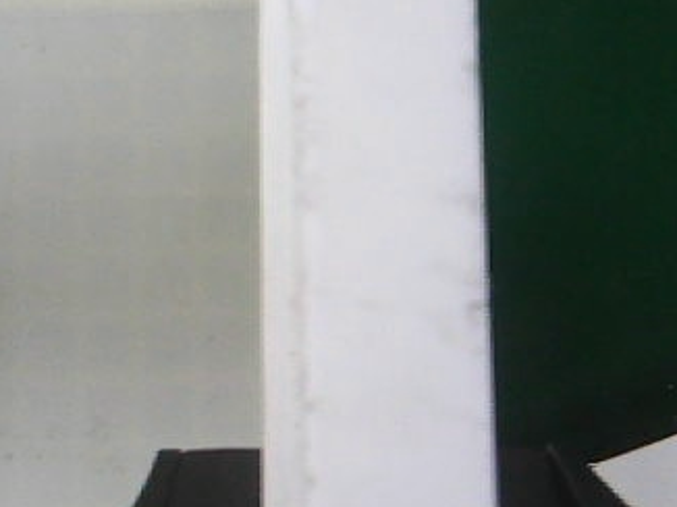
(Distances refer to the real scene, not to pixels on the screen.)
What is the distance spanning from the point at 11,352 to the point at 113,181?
6.1 centimetres

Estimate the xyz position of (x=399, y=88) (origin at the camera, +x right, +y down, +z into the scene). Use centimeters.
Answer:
(0.5, -1.5, 9.1)

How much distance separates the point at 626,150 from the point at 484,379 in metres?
0.35

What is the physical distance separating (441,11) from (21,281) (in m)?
0.25

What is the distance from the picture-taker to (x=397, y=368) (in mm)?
86

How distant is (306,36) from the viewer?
92 mm

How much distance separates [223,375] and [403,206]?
239mm

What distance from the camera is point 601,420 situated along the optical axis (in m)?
0.39

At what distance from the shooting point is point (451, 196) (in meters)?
0.09

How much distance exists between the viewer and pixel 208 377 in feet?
1.04

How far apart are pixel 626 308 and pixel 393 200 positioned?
330 millimetres

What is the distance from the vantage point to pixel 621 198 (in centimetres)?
40.9

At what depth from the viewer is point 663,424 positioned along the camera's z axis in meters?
0.39

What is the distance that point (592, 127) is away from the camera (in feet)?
1.36

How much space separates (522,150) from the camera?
0.41 metres

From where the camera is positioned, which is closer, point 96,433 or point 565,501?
point 565,501

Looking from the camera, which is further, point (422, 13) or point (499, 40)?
point (499, 40)

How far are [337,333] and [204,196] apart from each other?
241 millimetres

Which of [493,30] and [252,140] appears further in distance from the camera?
[493,30]

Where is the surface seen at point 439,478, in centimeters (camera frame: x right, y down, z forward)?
(0.8, 1.8, 8.4)

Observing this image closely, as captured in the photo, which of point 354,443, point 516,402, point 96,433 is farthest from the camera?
point 516,402

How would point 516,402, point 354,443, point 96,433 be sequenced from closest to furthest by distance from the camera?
point 354,443 < point 96,433 < point 516,402

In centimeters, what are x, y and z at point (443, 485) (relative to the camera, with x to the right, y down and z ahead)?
(0.9, 1.9, 8.4)
